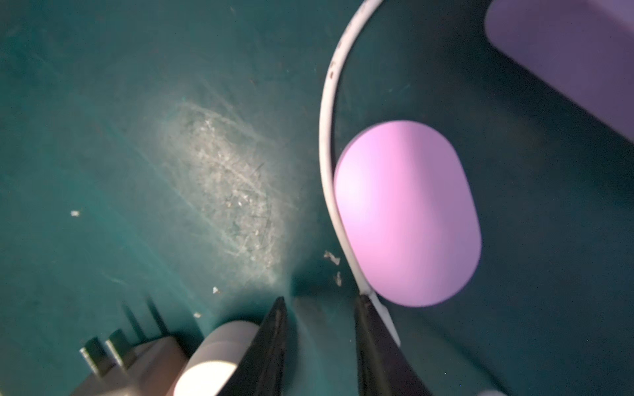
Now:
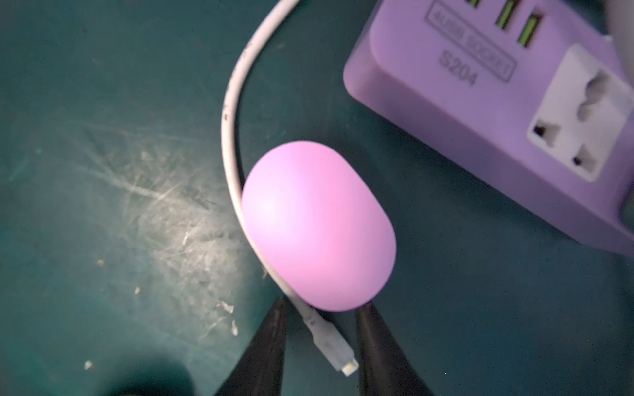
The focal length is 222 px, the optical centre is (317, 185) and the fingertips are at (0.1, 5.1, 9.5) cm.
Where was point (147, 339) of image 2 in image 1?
[262, 277]
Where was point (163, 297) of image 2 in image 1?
[277, 241]
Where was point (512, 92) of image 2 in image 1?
out of view
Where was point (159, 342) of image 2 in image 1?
[271, 280]
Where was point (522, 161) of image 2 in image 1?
out of view
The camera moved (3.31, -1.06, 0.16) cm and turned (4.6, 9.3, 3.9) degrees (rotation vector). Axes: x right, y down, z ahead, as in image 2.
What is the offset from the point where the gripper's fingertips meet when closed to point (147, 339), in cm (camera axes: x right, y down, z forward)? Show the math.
Match in image 1: (262, 277)
Lens distortion: small
Without the rotation = (262, 277) rotated by (-4.6, -9.3, -3.9) degrees = (227, 310)
Parallax in x = 227 - 147 = 80 px
Pixels from centre = 227 - 317 = -90 px
Depth = (focal length · move right - pixels from centre · move ahead) / parallax = (222 · 3.31 - (-90) · 0.16) / 80 = (734.82 - (-14.4)) / 80 = 749.22 / 80 = 9.4 cm
Right of the camera ≈ -7.2 cm
Down from the camera ≈ 6.1 cm
Offset = (right, down, depth) - fingertips = (-7.2, 6.1, 9.4) - (0.1, 5.1, 9.5) = (-7.3, 1.0, -0.1) cm
Between the fingers? no
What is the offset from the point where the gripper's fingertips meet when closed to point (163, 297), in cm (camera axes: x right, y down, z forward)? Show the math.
Match in image 1: (277, 241)
Lens distortion: small
Without the rotation = (277, 241) rotated by (-4.6, -9.3, -3.9) degrees = (242, 267)
Parallax in x = 242 - 163 = 79 px
Pixels from centre = 242 - 317 = -75 px
Depth = (focal length · move right - pixels from centre · move ahead) / parallax = (222 · 3.31 - (-75) · 0.16) / 79 = (734.82 - (-12)) / 79 = 746.82 / 79 = 9.5 cm
Right of the camera ≈ -6.6 cm
Down from the camera ≈ 4.5 cm
Offset = (right, down, depth) - fingertips = (-6.6, 4.5, 9.5) - (0.1, 5.1, 9.5) = (-6.7, -0.6, 0.0) cm
Between the fingers? no
